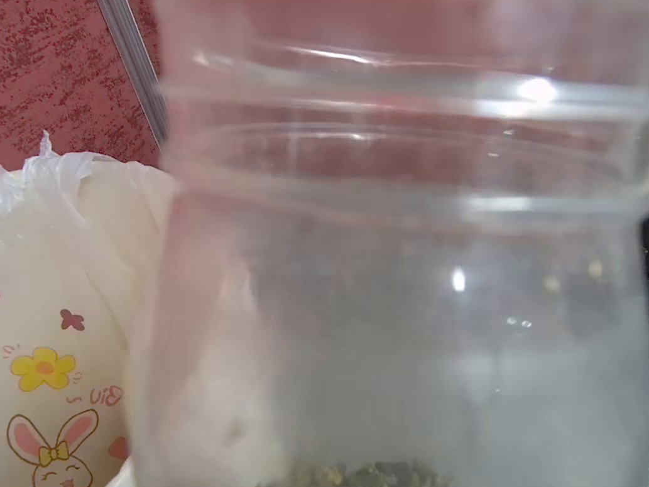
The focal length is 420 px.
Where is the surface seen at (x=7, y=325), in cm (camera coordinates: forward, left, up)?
(30.9, 21.2, -5.3)

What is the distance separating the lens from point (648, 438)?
0.38m

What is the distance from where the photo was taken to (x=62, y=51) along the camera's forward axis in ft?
2.23

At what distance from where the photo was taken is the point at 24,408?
31.7cm

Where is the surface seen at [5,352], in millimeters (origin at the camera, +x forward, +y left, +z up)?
(310, 214, -71)

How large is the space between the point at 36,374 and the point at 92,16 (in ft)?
1.99

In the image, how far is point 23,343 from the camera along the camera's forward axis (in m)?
0.32

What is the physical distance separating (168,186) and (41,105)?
19.89 inches

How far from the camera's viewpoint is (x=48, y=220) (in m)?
0.29

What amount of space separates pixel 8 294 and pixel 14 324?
0.068 ft

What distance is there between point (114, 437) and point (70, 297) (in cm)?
12.5

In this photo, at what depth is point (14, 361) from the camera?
314 mm

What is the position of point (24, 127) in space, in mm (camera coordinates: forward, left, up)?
(620, 395, 142)

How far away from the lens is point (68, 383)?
0.34 m

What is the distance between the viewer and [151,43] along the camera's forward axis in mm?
792

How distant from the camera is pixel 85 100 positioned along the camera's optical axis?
2.359 ft
